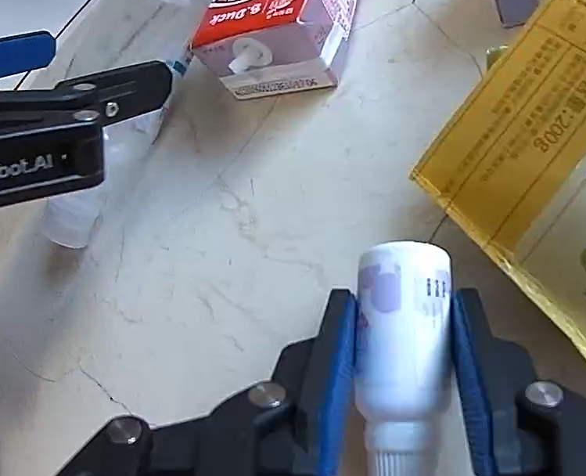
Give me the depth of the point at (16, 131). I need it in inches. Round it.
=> about 4 inches
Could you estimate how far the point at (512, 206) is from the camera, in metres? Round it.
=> about 0.11 metres
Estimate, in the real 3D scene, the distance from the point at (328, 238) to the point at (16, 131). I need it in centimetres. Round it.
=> about 10 centimetres
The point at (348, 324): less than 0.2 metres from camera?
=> yes
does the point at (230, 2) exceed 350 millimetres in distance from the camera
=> no
